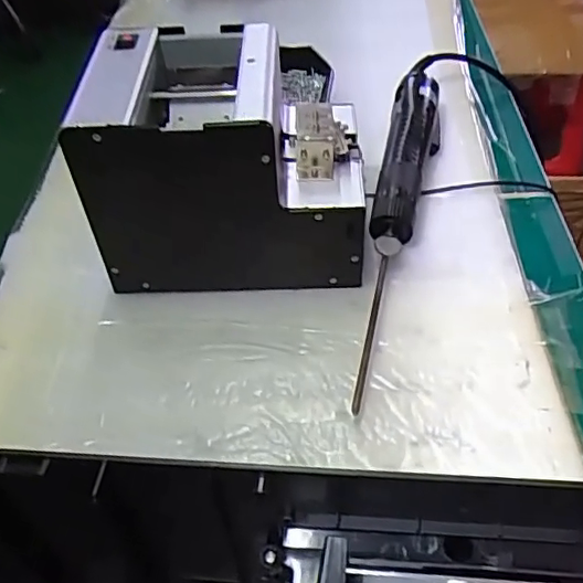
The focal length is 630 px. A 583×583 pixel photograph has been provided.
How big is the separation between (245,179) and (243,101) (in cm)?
5.1

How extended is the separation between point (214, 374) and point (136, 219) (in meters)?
0.113

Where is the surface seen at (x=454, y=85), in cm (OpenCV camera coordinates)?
(16.2, -20.5, 62.9)

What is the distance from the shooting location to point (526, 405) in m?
0.380

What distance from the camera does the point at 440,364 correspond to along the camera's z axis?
40.4cm

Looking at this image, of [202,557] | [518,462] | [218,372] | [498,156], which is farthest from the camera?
[498,156]

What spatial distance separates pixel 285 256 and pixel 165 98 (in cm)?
13.1

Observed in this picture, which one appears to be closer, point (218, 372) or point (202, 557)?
point (202, 557)

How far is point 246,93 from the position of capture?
0.392 m

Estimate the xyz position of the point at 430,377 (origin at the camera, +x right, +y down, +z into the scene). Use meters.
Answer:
(0.087, 0.054, 0.398)

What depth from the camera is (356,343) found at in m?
0.421

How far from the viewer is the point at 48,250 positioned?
503 mm

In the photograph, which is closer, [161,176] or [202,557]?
[202,557]

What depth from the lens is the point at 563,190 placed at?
1.081 metres

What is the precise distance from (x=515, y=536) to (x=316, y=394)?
0.177 m

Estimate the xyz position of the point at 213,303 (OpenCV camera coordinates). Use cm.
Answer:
(-5.6, 0.8, 45.5)

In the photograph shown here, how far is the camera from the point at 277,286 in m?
0.458

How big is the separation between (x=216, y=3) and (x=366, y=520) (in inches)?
29.38

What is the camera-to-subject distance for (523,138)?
1.889 ft

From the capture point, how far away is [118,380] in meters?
0.415

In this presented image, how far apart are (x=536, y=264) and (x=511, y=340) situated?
0.080m

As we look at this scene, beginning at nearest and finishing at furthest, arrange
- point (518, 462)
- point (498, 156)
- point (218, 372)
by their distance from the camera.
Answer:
point (518, 462), point (218, 372), point (498, 156)

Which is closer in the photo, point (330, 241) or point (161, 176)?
point (161, 176)
